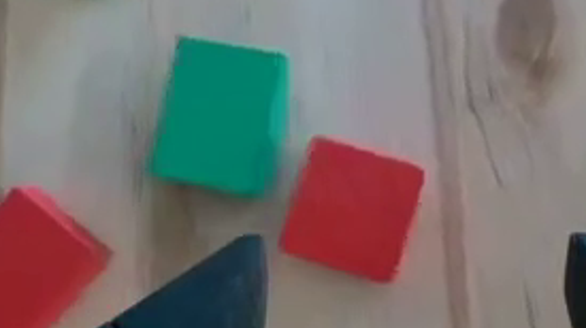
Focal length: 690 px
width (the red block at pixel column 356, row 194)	0.03 meters
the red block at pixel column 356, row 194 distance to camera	0.17 meters
